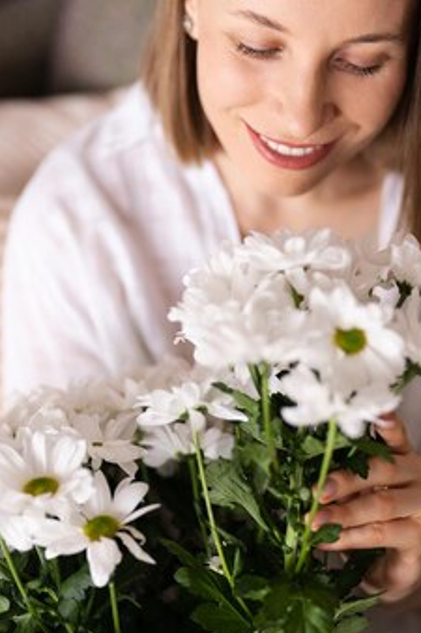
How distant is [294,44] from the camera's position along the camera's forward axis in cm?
101

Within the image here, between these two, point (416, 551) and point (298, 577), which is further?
point (416, 551)

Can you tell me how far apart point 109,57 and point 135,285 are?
494mm

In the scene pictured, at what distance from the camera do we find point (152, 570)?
3.16 feet

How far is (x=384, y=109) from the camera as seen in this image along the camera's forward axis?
3.58 feet

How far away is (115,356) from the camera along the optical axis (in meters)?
1.25

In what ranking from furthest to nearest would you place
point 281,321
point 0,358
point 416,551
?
1. point 0,358
2. point 416,551
3. point 281,321

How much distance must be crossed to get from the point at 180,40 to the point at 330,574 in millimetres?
512

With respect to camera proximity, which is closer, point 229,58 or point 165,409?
point 165,409

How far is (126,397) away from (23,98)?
38.8 inches

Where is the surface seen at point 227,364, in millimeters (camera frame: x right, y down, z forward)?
(9, 27, 733)

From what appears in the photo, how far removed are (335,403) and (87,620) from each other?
0.86ft

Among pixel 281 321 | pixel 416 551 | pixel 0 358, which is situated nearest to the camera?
pixel 281 321

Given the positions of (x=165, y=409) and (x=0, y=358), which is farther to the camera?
(x=0, y=358)

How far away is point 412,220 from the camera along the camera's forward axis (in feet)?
4.09

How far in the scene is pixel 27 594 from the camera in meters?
0.83

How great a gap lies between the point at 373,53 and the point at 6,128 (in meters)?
0.61

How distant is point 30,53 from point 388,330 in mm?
1191

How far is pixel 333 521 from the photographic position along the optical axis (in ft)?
2.90

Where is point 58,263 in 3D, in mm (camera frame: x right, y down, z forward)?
(-142, -50, 1235)

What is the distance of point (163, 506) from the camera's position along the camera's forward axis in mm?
953

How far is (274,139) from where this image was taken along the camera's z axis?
1.08 m

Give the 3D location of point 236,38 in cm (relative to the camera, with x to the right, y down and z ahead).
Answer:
(2, -22, 104)
